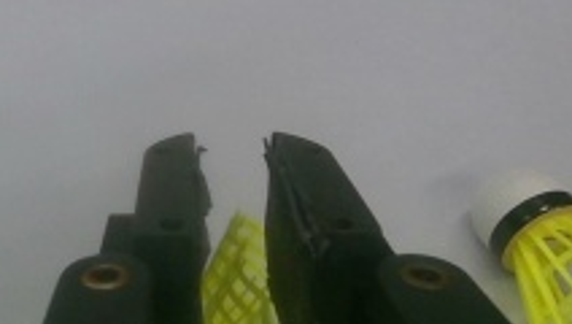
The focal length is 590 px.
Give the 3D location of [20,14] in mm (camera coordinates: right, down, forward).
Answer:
(-97, -54, 201)

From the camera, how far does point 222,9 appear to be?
0.23m

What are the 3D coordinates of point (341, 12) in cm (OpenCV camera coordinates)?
(2.1, -6.0, 24.0)

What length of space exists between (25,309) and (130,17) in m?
0.12

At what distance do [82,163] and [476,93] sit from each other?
0.14 meters

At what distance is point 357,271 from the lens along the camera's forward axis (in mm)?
81

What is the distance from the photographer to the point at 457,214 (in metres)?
0.20

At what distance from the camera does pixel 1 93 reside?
0.18 metres

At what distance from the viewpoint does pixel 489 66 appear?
24.1cm

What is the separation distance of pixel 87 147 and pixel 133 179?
19 millimetres

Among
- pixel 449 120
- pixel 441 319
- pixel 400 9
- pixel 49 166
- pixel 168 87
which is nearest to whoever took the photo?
pixel 441 319

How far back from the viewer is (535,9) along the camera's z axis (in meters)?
0.27

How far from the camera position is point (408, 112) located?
0.22 metres

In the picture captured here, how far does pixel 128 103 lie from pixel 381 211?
0.09 meters

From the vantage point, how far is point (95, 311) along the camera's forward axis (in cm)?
6.2

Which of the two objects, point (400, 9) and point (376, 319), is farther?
point (400, 9)

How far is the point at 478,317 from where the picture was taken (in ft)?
0.23

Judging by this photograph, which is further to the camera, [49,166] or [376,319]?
[49,166]

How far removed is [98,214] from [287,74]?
87mm

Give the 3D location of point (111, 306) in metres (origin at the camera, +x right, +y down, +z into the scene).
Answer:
(-0.019, 0.016, 0.063)

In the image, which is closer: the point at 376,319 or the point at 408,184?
the point at 376,319

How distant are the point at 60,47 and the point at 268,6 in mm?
83

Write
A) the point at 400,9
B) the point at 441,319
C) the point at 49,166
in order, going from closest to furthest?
the point at 441,319, the point at 49,166, the point at 400,9
